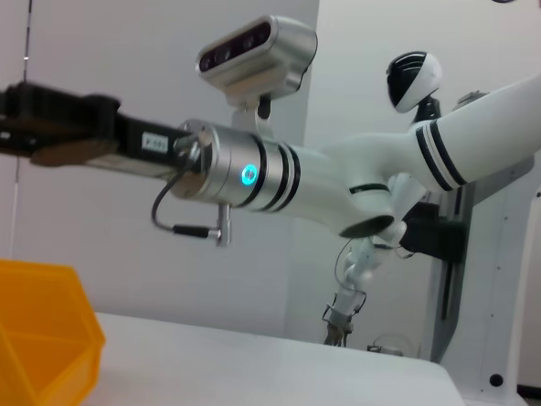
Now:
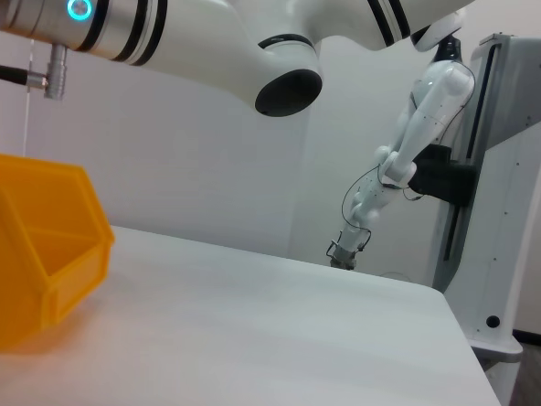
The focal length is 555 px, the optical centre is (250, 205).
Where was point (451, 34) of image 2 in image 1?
[430, 95]
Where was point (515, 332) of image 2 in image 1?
[520, 388]
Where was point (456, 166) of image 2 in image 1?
[445, 223]
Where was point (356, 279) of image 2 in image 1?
[358, 358]
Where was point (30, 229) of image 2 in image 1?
[18, 334]
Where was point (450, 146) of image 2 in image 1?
[438, 203]
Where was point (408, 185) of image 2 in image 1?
[400, 244]
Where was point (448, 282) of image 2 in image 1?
[447, 342]
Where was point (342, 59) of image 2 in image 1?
[325, 123]
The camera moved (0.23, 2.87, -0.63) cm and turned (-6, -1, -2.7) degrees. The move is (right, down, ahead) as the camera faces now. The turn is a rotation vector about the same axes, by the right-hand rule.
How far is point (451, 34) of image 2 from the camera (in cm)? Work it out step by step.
In image 1: (430, 95)
Lens distortion: small
Corrected for the turn = (430, 95) rotated by (6, 1, 2.7) degrees = (452, 41)
Parallax in y = 41 - 34 = 7 px, too small to triangulate
Depth by eye ~ 191.7 cm
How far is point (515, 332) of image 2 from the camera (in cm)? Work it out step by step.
In image 1: (520, 388)
Lens distortion: small
Corrected for the turn = (520, 388) rotated by (6, 1, 2.7) degrees = (516, 339)
Parallax in y = 339 - 332 = 7 px, too small to triangulate
Depth by eye ~ 285.0 cm
